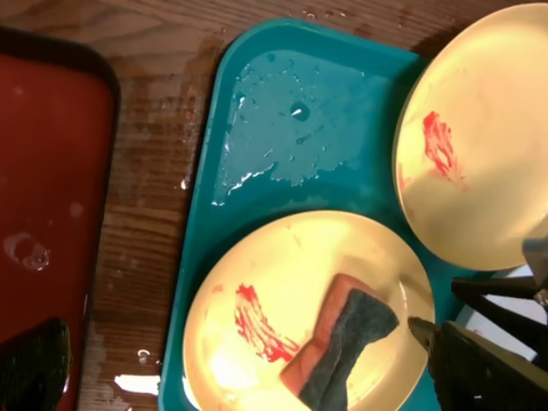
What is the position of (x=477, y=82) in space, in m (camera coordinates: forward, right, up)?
(0.271, 0.144, 0.087)

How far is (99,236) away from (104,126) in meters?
0.070

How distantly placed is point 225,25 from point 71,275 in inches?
7.51

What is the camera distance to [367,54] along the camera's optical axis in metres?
0.253

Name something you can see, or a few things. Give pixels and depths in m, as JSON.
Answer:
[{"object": "turquoise rectangular plastic tray", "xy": [273, 114], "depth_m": 0.250}]

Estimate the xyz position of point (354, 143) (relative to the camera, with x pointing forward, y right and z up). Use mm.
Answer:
(269, 57, 44)

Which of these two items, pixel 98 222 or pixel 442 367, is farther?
pixel 98 222

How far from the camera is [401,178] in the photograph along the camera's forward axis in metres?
0.268

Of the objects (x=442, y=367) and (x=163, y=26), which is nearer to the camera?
(x=442, y=367)

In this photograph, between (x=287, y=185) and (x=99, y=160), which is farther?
(x=287, y=185)

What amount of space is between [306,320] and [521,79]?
0.235 meters

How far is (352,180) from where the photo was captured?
0.273 metres

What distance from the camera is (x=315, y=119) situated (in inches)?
10.19

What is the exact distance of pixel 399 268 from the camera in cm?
28.3

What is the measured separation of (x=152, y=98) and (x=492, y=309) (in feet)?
0.875

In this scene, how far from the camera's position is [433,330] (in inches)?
10.60

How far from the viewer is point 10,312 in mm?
226

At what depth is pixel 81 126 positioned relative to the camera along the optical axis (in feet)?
0.726
